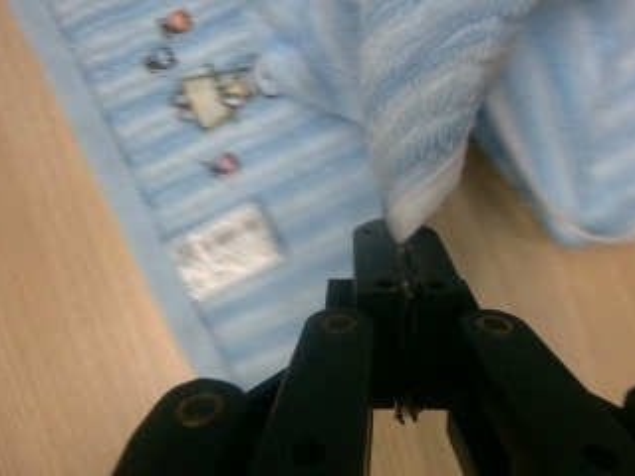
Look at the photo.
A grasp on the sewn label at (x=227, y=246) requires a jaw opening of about 26 mm.
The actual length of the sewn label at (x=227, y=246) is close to 41 mm.
